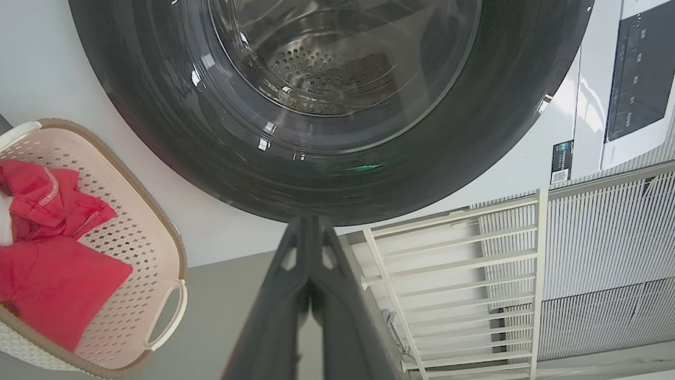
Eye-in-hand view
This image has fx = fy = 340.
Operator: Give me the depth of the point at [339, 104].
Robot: 17.4 in
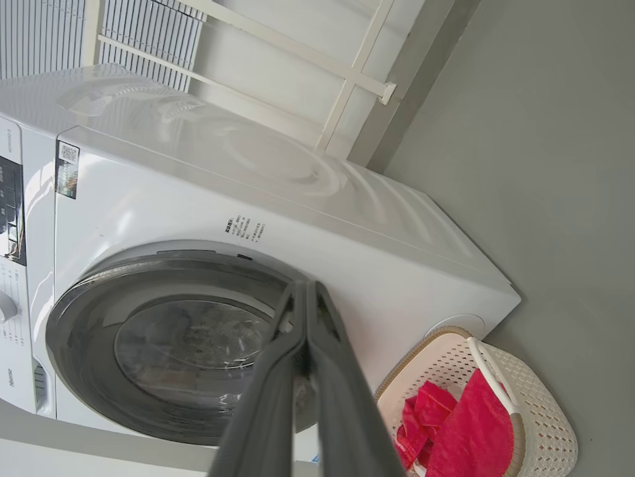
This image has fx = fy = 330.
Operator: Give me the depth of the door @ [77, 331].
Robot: 17.4 in
